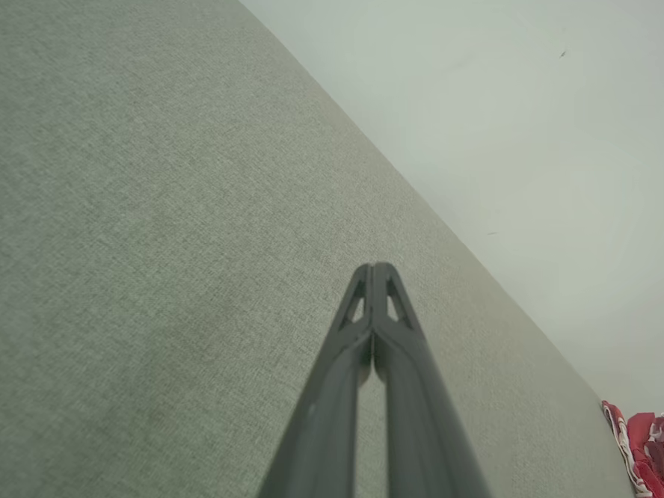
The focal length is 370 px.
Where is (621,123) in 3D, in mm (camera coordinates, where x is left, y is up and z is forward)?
(-448, 197, 521)

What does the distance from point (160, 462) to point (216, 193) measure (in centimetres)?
14.2

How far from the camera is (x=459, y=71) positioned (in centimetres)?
54.9

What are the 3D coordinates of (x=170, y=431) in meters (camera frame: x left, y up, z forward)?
(0.065, -0.073, 0.147)

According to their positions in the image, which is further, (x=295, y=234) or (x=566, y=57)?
(x=566, y=57)

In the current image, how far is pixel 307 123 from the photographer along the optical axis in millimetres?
350

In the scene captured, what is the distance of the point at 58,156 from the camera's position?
0.174 m

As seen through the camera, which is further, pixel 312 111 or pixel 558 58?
pixel 558 58

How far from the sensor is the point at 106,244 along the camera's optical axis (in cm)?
16.8

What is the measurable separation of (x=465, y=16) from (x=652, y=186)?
1.355 ft

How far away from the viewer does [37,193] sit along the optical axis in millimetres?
160

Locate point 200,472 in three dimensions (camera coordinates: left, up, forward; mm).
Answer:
(53, -90, 146)

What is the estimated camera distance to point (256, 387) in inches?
7.04

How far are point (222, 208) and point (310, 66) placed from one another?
0.469m

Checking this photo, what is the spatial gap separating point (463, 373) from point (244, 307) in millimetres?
198

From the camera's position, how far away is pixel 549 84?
0.525 meters

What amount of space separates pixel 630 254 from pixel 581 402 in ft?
1.029

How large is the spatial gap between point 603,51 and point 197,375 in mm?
649

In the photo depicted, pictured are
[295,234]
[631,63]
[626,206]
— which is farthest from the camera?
[626,206]

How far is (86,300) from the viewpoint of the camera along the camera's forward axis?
15.2 cm

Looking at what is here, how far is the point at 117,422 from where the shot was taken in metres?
0.138

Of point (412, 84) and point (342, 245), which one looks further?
point (412, 84)

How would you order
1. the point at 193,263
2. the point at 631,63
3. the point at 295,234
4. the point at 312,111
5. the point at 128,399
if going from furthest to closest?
the point at 631,63, the point at 312,111, the point at 295,234, the point at 193,263, the point at 128,399
